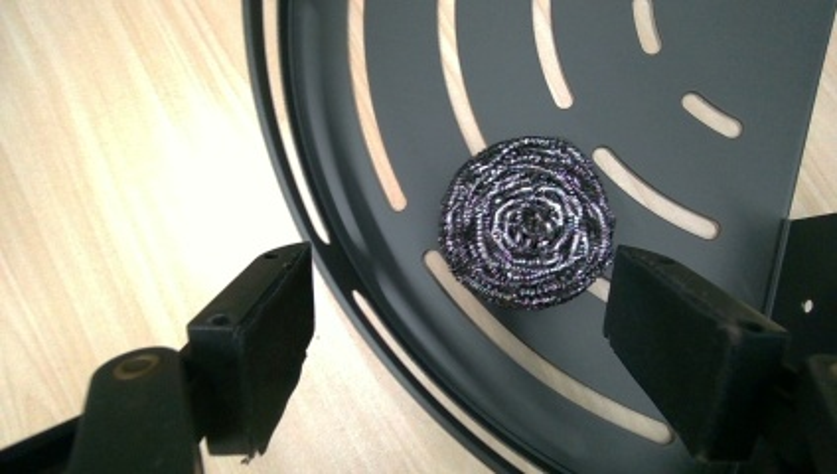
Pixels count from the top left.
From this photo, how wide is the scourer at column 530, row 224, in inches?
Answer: 2.2in
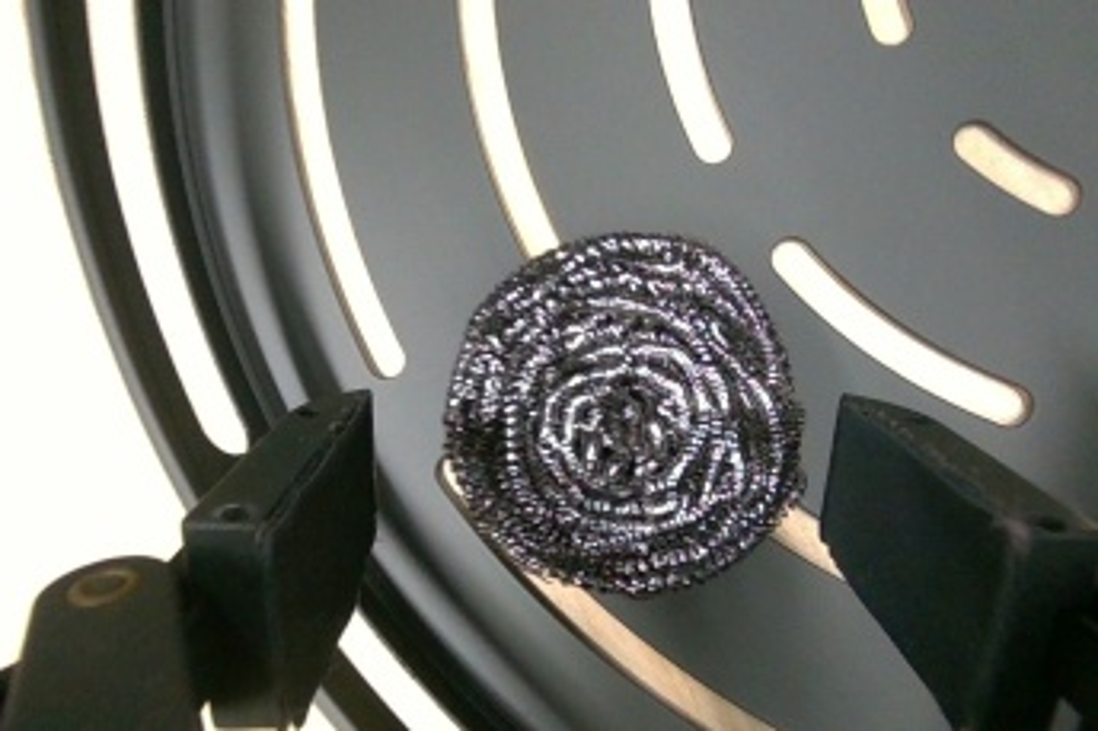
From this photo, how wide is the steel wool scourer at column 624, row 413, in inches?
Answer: 2.1in
